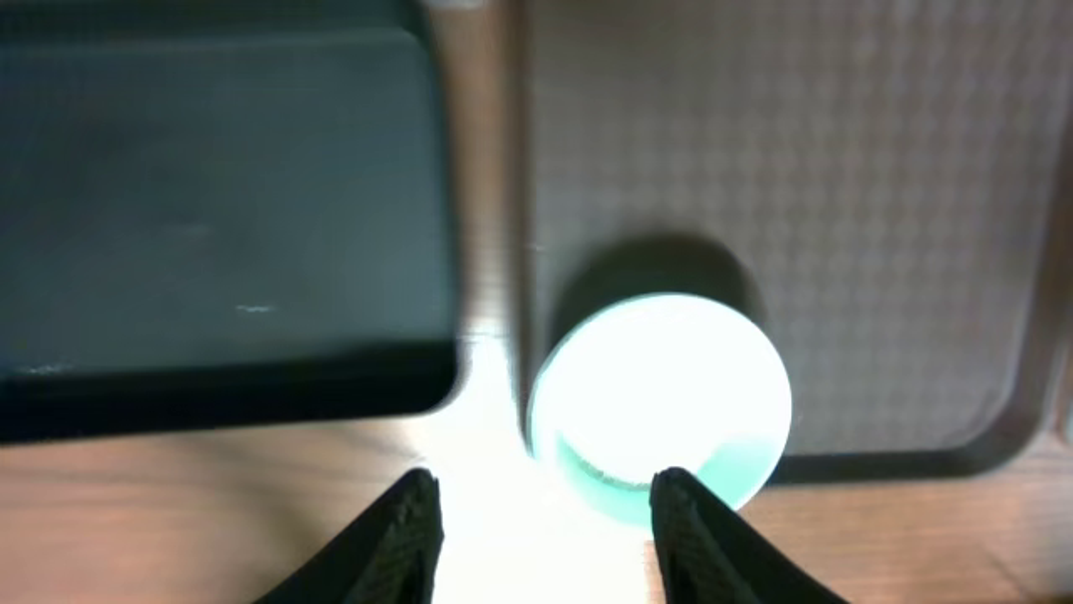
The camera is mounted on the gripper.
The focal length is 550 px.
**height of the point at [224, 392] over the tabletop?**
Its height is 0.0 cm.

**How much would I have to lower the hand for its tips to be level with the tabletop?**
The tips are 19.1 cm up.

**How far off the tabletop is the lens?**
It's 27.6 cm up.

